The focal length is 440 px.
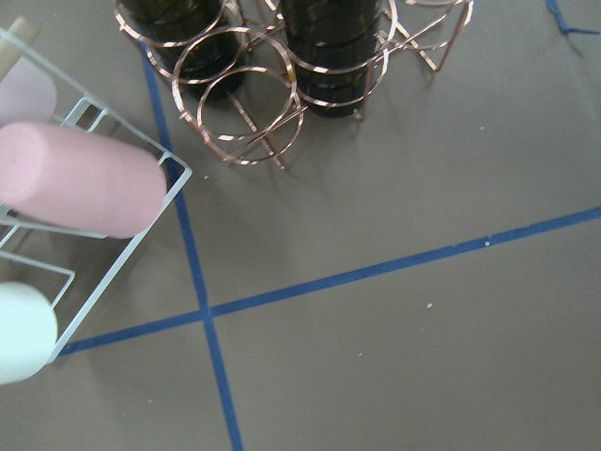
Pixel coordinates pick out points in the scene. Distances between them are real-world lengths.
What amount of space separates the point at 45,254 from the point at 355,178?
11.81 inches

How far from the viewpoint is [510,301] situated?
38.4 cm

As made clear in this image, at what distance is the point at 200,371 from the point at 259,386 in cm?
5.5

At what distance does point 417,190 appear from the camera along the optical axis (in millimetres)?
402

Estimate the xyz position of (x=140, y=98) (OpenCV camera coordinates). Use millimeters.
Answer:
(-158, -128, 429)

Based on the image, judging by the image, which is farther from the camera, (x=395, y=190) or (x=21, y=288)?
(x=395, y=190)

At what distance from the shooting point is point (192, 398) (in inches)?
15.29

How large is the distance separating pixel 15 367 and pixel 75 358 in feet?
0.390

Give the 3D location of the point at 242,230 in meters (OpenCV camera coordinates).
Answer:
(-0.054, 0.002, 0.406)

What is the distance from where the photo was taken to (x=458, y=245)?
39.3 centimetres

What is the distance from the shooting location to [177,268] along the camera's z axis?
1.327ft

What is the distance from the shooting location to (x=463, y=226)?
39.5 cm

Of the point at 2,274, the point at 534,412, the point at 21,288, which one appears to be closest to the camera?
the point at 21,288

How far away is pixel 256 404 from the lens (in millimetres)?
385

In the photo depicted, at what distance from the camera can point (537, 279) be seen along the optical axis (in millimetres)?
385

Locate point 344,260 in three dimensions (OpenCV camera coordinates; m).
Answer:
(0.039, 0.030, 0.397)

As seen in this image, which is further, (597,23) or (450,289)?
(597,23)

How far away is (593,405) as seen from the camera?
0.369 m

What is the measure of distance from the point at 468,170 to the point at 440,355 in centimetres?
16.8

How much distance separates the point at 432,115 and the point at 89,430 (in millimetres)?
425

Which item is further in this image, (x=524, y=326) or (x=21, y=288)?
(x=524, y=326)

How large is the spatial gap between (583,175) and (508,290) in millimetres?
127

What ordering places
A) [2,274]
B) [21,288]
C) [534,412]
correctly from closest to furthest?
[21,288], [534,412], [2,274]
